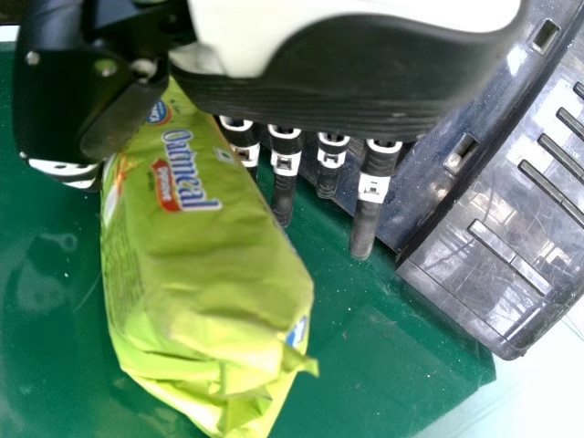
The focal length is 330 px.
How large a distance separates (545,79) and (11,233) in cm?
24.9

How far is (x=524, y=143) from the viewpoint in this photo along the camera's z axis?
0.152 meters

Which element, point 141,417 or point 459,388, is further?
point 459,388

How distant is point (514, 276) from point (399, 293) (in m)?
0.071

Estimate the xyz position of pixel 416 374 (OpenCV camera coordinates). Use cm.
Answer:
(5.4, 8.6, 14.2)

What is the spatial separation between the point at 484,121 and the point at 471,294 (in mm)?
104

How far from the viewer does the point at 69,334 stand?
0.075 m

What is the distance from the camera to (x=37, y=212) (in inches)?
3.92

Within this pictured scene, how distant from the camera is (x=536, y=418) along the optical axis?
152mm

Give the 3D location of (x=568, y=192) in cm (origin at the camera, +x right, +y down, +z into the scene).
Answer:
(14.0, -0.2, 14.4)

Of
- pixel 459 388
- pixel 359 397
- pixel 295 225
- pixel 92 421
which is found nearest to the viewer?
pixel 92 421

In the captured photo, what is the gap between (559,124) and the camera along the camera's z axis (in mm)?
141

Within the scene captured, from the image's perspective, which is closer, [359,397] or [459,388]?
[359,397]

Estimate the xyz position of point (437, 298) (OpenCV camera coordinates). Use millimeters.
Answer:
(77, 59, 180)

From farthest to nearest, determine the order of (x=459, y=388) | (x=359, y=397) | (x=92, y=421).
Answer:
(x=459, y=388) > (x=359, y=397) > (x=92, y=421)

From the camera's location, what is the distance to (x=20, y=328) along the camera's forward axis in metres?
0.066

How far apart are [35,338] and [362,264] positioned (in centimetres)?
17.7

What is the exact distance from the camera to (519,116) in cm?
15.3

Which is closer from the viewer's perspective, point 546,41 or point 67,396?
point 67,396

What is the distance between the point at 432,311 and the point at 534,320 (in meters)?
0.066

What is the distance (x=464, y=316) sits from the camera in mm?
174

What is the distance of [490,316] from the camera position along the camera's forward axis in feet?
0.552

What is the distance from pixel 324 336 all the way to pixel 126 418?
0.088 m
